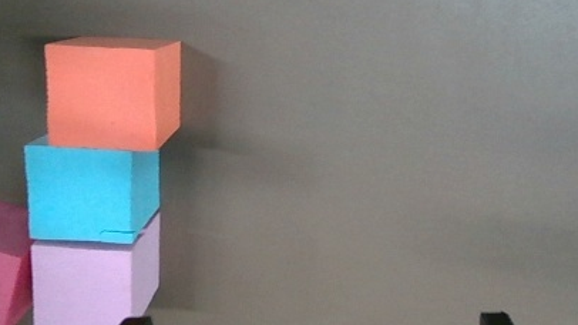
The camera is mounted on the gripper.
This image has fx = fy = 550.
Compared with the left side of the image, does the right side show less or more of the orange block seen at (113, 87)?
less

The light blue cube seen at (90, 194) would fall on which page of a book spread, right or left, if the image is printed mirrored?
right

